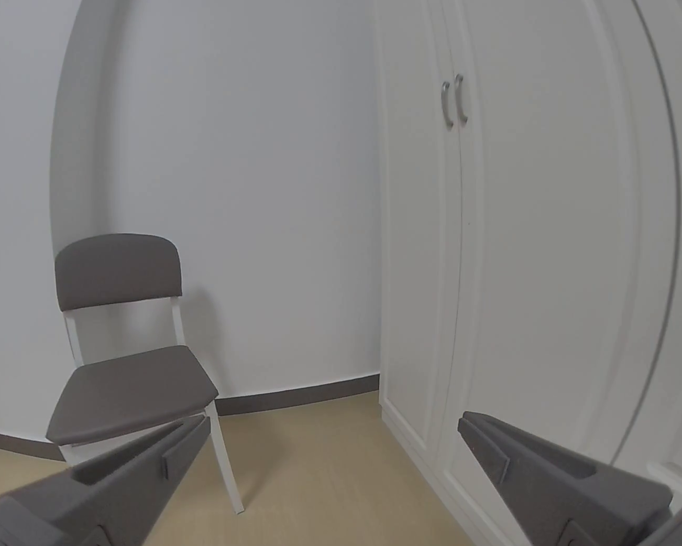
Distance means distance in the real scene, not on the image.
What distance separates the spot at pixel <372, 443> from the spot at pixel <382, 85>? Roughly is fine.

About 126 cm

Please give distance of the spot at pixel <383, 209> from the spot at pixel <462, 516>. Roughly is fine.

About 94 cm

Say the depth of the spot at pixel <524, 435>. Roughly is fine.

About 6 cm

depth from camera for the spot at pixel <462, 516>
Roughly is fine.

About 53 cm

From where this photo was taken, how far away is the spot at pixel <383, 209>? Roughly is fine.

About 89 cm

